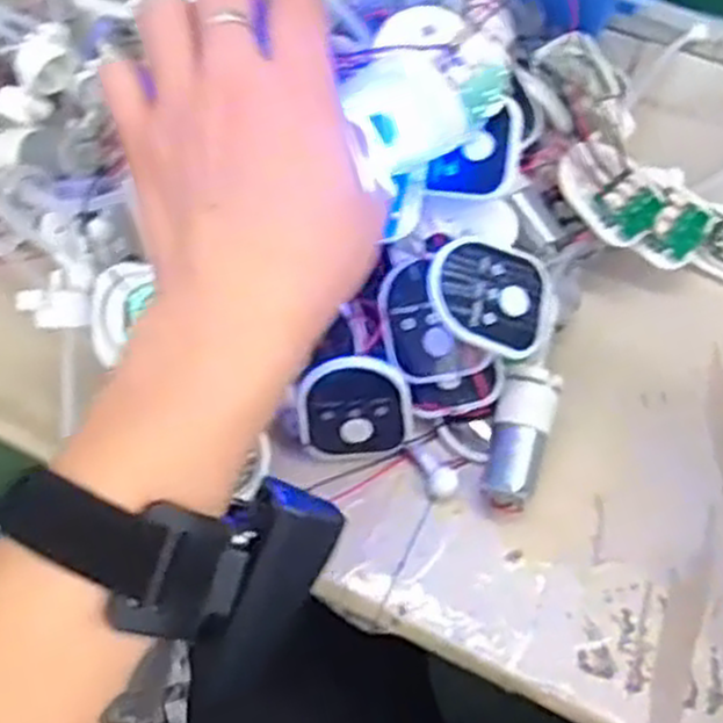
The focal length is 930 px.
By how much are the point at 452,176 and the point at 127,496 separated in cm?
21.0

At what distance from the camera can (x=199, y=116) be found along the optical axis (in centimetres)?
30.1

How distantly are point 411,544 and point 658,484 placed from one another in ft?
0.40

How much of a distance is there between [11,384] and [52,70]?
0.543 feet

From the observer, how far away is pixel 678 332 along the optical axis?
0.48 meters

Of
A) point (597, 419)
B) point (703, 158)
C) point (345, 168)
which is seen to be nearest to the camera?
point (345, 168)

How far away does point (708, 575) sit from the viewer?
0.42m

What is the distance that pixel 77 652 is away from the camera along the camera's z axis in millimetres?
271

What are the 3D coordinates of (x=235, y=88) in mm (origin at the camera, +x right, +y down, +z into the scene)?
(-41, -90, 300)

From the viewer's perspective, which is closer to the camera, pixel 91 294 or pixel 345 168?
pixel 345 168

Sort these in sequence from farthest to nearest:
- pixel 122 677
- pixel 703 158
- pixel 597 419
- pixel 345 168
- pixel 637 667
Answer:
1. pixel 703 158
2. pixel 597 419
3. pixel 637 667
4. pixel 345 168
5. pixel 122 677

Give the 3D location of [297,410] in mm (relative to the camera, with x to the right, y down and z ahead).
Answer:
(-28, 21, 425)

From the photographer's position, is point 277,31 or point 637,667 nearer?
point 277,31

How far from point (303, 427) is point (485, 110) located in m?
0.16

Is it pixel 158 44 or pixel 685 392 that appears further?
pixel 685 392

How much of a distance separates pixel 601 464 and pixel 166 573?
0.783ft

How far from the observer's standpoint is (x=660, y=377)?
0.47 m

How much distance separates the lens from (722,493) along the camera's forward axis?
0.44 meters

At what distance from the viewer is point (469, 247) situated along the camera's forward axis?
40.9 centimetres

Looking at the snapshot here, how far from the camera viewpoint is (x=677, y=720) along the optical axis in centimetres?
39.1

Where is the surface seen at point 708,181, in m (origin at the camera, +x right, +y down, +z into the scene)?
(0.218, -0.112, 0.557)

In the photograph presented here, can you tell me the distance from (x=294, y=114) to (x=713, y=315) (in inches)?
11.46

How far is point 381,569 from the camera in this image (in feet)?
1.38
